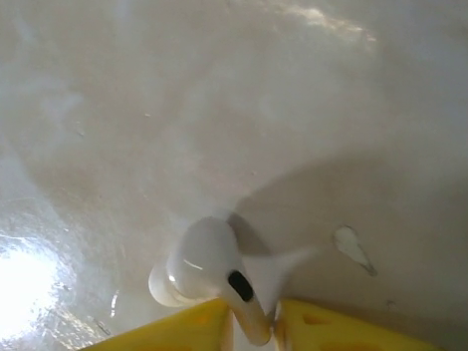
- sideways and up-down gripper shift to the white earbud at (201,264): Left 1.4 centimetres, up 1.5 centimetres.
